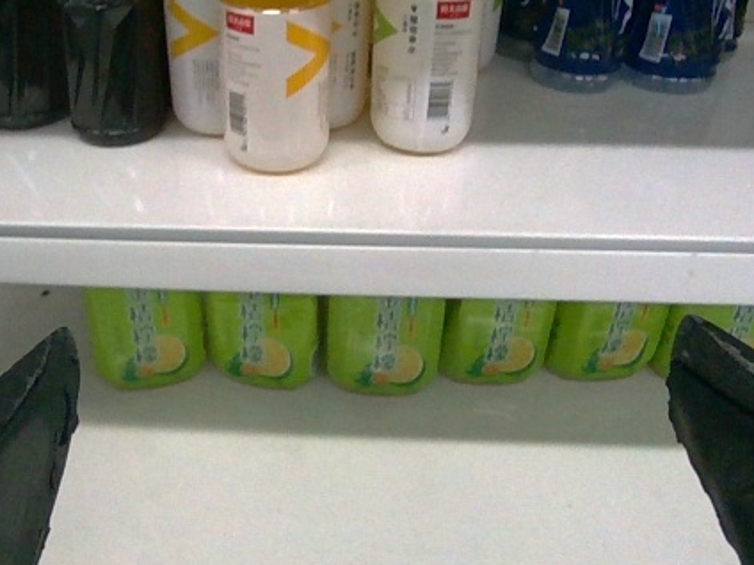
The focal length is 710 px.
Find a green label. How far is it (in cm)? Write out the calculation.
Position in the image: (262, 334)
Endpoints: (210, 341), (317, 341)
Size in the image = 317 − 210 = 107 px
Actual size ≈ 9.0 cm
Distance from the camera = focal length × actual size ÷ size in the image = 710 × 9.0 ÷ 107 = 59.7 cm
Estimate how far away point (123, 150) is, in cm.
46.1
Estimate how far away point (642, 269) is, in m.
0.371
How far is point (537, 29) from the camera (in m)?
0.560
